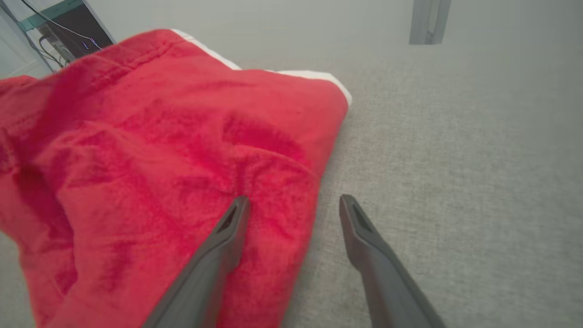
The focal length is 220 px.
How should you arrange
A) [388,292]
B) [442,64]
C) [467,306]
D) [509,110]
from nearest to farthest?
[388,292] < [467,306] < [509,110] < [442,64]

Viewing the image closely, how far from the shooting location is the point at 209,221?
4.08 inches

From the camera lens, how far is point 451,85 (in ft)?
0.559

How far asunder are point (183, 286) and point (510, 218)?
13.6cm

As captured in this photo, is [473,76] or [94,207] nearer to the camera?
[94,207]

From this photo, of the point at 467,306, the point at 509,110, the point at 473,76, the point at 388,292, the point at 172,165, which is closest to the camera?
the point at 388,292

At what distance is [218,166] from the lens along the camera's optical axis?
0.112m

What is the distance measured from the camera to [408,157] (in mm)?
134

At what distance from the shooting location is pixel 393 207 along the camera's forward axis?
0.116 meters

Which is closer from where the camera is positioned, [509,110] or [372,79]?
[509,110]

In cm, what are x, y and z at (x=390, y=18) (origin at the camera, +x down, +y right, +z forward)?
(-35.0, 21.3, 46.8)

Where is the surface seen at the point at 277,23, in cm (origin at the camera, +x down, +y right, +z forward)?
(-40.3, -3.3, 56.1)

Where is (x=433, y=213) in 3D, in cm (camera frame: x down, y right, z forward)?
(1.5, 7.0, 10.9)

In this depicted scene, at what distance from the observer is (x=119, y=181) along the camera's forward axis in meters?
0.111

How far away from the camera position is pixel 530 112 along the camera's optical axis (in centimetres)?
13.4

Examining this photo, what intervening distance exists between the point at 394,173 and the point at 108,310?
0.491ft

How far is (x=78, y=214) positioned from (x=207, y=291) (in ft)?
0.285

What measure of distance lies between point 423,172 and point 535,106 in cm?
9.5

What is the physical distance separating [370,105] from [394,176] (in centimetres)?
7.4

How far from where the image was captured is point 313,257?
0.112 metres

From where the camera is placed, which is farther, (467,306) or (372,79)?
(372,79)

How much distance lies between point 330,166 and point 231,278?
8.8cm

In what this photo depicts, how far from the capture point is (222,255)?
76 millimetres
